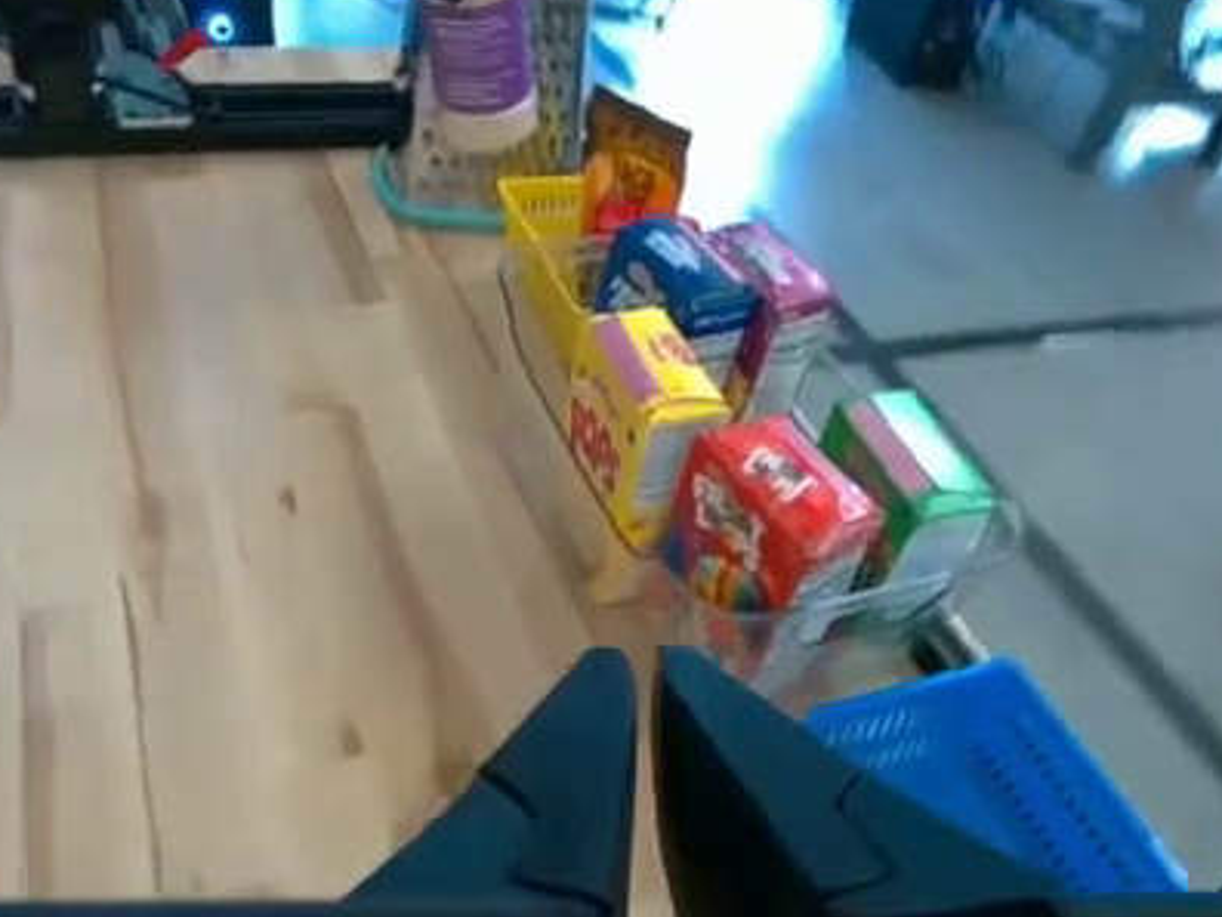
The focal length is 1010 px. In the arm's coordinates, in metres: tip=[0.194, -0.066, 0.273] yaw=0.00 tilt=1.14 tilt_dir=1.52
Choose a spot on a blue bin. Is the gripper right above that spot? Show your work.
Blue bin: pixel (958, 736)
Where the gripper would land: below the picture
Offset right in the picture: about 0.202 m
Offset up in the picture: about 0.191 m
Picture right, in the arm's axes = (cos(yaw), sin(yaw)) = (cos(0.00), sin(0.00)) = (1.000, 0.000)
Picture up, in the arm's axes = (-sin(yaw), cos(yaw)) = (0.000, 1.000)
Move = offset right * picture right + offset up * picture up = 0.202 * (1.000, 0.000) + 0.191 * (0.000, 1.000) = (0.202, 0.191) m
Target = tip + move = (0.194, -0.066) + (0.202, 0.191) = (0.396, 0.125) m
Length of the move = sqrt(0.202^2 + 0.191^2) = 0.278 m
Lined up (within 0.02 m)? 0.278 >= 0.02, so no
